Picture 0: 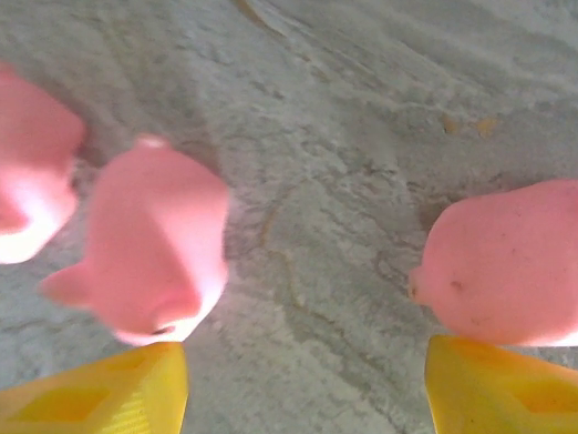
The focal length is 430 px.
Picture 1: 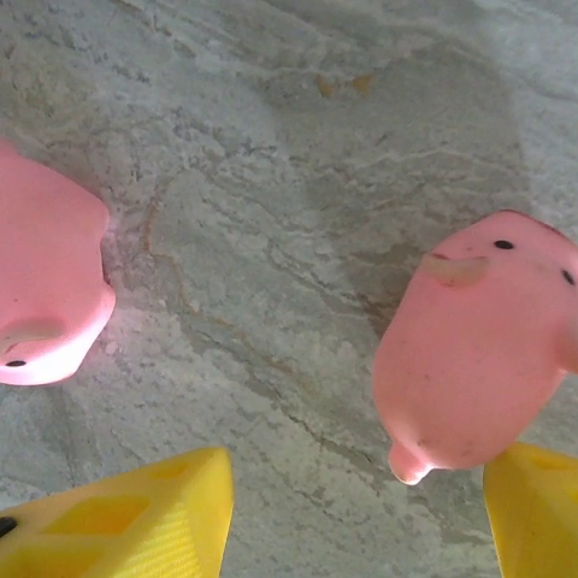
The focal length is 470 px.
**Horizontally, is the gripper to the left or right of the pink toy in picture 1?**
right

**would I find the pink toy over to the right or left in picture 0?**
right

